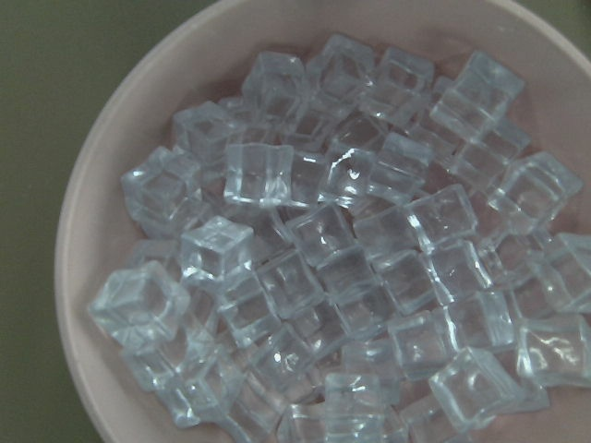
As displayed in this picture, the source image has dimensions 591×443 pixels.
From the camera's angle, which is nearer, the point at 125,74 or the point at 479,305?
the point at 479,305

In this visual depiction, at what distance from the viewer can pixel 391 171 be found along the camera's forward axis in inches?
7.26

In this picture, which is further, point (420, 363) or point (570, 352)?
point (420, 363)

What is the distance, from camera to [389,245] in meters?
0.191

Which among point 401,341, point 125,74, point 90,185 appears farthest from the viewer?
point 125,74

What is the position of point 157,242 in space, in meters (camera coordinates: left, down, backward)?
(0.056, 0.009, -0.172)

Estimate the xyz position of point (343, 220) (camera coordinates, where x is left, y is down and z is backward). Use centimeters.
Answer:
(-2.1, 0.0, -19.3)

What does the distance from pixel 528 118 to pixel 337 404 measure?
0.470 ft

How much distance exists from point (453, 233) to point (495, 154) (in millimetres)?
36

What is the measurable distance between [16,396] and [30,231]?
0.299ft

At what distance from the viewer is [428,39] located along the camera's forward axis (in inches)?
6.32

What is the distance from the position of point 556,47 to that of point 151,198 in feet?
0.496

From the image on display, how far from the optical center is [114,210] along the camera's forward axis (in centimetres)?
16.0

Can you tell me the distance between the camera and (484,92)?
0.533 ft

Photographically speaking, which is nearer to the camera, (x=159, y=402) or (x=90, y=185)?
(x=90, y=185)

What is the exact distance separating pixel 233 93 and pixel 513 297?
0.144 metres

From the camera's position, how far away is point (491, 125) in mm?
167

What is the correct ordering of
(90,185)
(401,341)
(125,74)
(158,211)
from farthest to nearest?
(125,74)
(401,341)
(158,211)
(90,185)

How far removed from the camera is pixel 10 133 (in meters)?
0.226

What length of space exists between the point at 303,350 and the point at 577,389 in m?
0.111

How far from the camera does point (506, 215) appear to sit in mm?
177

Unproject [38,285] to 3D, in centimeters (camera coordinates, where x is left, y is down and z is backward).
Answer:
(14.0, 3.6, -23.1)

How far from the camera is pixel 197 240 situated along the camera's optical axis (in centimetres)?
17.1
